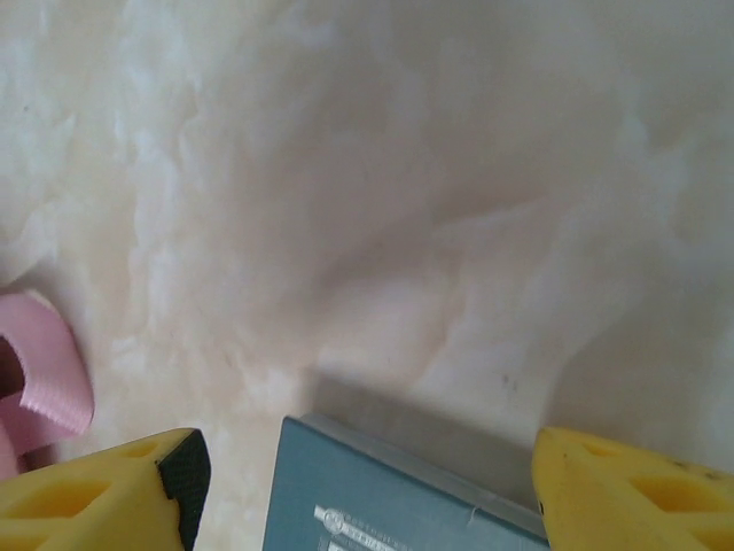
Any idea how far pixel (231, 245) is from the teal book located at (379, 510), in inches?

~3.2 in

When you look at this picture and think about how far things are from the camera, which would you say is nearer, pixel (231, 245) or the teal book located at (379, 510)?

The teal book located at (379, 510)

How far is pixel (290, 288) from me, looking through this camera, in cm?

~12.4 cm

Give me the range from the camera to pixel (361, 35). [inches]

~4.1 in

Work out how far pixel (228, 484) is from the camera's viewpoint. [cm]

~14.7 cm

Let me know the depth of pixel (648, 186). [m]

~0.084 m

